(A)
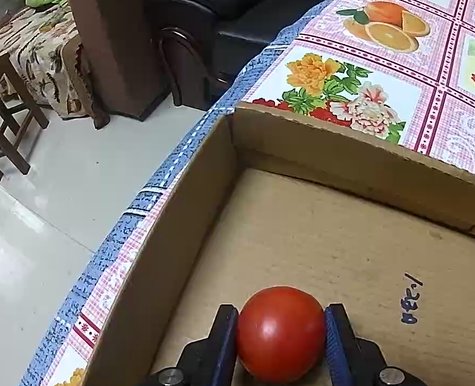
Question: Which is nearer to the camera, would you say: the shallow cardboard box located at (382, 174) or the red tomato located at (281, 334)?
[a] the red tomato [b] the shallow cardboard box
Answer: [a]

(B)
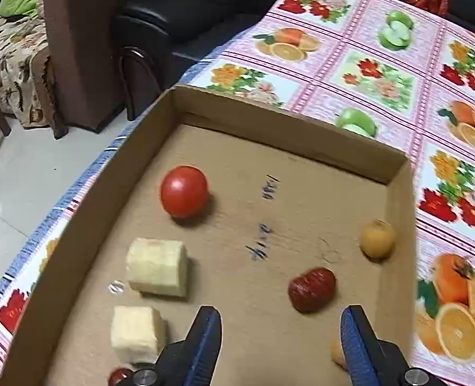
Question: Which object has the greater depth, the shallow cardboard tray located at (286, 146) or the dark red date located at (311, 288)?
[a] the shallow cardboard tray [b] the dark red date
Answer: [a]

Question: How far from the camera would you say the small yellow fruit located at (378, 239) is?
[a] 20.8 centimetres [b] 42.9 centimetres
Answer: [a]

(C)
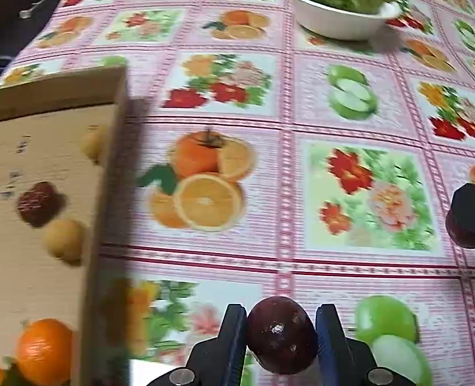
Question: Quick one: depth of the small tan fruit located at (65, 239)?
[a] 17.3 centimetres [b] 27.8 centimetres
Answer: [a]

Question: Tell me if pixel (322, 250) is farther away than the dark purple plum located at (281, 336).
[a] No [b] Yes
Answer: [b]

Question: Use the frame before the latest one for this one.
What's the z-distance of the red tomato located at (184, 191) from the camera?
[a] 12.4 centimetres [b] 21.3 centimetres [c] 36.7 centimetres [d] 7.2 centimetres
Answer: [b]

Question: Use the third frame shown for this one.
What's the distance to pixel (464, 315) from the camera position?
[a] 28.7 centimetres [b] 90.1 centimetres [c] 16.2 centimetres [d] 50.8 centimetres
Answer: [c]

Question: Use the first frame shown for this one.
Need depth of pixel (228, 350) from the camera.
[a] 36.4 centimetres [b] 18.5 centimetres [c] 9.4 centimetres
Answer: [c]

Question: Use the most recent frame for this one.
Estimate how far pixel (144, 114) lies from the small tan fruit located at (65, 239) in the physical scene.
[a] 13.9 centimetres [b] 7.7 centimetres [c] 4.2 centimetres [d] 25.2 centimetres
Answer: [a]

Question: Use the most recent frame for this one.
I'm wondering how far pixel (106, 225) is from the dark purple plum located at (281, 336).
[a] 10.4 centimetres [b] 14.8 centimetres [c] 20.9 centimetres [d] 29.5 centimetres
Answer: [b]

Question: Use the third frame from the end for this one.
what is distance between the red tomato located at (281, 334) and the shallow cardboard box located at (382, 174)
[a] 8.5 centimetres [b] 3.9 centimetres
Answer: [a]

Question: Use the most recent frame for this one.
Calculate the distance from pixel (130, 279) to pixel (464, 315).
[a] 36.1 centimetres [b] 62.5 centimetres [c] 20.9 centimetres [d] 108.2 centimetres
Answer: [c]

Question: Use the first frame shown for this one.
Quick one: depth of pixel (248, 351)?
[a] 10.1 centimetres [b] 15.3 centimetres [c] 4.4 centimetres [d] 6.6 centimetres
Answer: [a]

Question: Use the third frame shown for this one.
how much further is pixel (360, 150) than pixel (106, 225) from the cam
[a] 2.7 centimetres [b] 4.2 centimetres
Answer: [b]

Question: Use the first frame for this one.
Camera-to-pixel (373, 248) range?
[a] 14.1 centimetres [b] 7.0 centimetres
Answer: [a]

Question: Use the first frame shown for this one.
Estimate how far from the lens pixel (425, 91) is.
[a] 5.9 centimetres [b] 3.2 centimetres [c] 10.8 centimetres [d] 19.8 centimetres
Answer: [d]

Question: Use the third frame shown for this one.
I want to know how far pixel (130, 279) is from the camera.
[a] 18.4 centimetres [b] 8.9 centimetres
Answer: [a]

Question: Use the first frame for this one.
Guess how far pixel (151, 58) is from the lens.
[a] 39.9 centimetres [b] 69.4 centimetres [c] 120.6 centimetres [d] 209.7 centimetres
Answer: [c]

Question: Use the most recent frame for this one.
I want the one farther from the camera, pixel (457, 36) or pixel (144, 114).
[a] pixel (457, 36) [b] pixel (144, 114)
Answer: [a]

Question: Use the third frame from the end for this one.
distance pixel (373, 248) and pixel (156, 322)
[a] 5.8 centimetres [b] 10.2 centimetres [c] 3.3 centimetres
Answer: [b]

